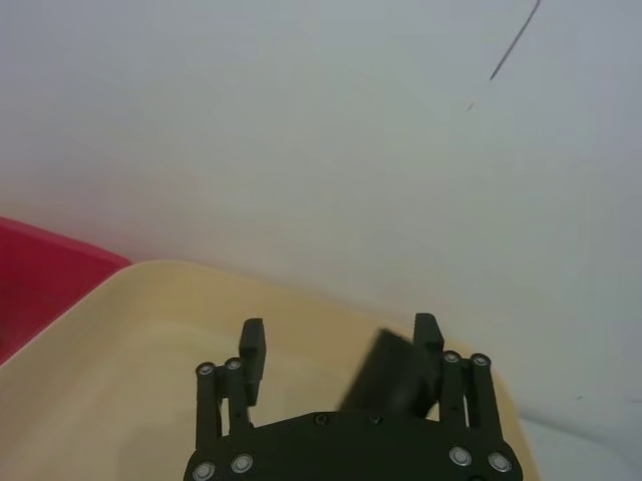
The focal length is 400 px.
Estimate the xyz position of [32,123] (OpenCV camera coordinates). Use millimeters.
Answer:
(-304, -122, 408)

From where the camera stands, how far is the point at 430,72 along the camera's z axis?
292 mm

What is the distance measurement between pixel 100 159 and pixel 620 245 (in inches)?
19.09

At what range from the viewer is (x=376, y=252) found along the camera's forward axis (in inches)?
14.91

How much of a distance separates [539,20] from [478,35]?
0.037 m

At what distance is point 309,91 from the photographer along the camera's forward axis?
318mm

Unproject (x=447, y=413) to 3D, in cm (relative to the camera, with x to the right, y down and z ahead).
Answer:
(4.1, 5.7, 13.0)

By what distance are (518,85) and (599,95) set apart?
0.173 feet

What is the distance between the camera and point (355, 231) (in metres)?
0.373

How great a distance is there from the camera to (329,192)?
0.359 m

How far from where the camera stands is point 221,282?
33.9 cm

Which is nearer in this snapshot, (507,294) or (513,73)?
(513,73)

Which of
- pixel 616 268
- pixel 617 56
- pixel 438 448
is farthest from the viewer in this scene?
pixel 616 268

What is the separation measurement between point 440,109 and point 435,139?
0.024 meters

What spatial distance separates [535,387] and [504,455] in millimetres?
345

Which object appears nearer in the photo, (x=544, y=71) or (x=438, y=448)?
(x=438, y=448)

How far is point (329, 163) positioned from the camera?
1.131 ft

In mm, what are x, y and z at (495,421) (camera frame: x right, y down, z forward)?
(55, 58, 125)

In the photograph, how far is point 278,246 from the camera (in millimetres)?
403

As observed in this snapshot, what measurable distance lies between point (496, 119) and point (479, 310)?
0.176 meters

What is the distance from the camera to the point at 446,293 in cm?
37.7

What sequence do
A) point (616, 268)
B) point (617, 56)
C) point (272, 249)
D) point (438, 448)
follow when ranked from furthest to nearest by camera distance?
point (272, 249) → point (616, 268) → point (617, 56) → point (438, 448)

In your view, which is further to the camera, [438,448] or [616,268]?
[616,268]
